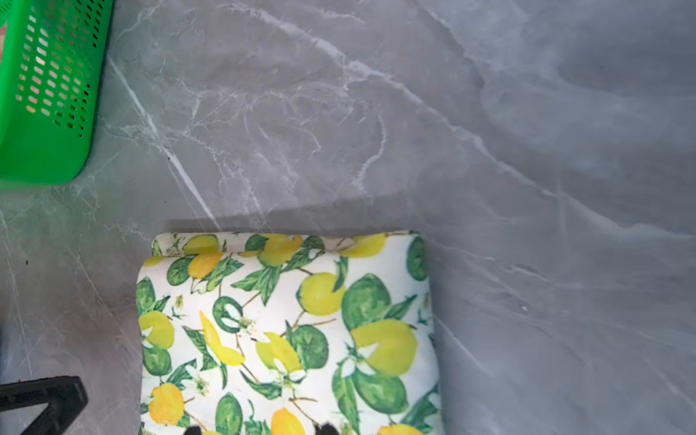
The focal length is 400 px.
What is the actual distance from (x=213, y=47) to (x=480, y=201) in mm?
219

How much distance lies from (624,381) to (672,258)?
0.05m

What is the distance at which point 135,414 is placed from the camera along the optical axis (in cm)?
25.2

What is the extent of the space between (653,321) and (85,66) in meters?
0.40

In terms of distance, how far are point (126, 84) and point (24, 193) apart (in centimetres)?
16.2

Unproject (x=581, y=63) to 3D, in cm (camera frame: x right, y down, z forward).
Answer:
(10.3, -6.6, 21.3)

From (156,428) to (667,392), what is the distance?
0.24m

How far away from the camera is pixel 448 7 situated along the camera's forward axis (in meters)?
0.24

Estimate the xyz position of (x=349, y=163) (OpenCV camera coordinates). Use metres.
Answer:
(-0.002, -0.029, 0.239)

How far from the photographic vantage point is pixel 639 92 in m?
0.20

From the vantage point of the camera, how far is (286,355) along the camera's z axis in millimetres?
189

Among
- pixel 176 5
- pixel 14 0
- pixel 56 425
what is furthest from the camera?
pixel 176 5

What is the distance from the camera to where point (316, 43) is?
26.4 cm

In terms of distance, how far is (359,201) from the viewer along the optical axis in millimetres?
233

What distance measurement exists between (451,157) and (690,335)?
0.11 m

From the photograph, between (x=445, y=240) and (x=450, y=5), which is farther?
(x=450, y=5)

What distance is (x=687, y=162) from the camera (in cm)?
19.3

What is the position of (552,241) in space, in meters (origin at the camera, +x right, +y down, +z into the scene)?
(0.087, 0.010, 0.201)

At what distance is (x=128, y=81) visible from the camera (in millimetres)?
322

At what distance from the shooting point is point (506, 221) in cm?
20.8

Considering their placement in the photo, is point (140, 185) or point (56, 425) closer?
point (56, 425)

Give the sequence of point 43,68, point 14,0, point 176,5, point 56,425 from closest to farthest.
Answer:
point 56,425 < point 14,0 < point 43,68 < point 176,5

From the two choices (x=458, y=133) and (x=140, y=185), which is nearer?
(x=458, y=133)
